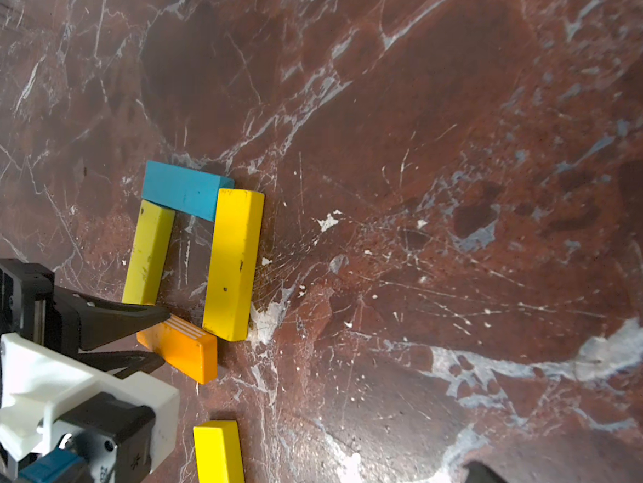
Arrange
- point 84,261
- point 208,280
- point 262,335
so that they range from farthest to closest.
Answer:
point 84,261
point 208,280
point 262,335

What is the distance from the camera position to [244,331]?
0.780 feet

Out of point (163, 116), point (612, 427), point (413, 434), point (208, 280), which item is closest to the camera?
point (612, 427)

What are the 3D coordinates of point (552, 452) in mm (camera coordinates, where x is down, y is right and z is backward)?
(79, 91, -155)

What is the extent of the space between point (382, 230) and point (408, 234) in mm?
14

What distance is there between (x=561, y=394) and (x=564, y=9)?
0.142 m

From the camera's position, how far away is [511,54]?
17.5 cm

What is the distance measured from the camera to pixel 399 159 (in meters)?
0.196

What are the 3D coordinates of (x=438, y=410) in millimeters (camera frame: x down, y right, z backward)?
(74, 54, -177)

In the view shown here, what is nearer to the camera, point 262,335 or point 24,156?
point 262,335

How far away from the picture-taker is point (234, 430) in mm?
237

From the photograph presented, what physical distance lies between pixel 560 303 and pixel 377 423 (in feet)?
0.319

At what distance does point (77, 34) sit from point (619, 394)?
534 millimetres

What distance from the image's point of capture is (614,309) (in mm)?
150

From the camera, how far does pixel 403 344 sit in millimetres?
188

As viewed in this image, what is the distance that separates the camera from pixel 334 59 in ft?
0.723

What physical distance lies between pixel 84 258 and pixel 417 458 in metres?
0.362

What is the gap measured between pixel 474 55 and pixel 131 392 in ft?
0.680

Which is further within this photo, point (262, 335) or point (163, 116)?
point (163, 116)

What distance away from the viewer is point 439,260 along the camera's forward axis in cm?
18.3

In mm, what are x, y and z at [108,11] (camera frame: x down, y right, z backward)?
(-216, -217, -364)

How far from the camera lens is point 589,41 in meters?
0.162

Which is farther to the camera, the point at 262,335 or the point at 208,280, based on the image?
the point at 208,280
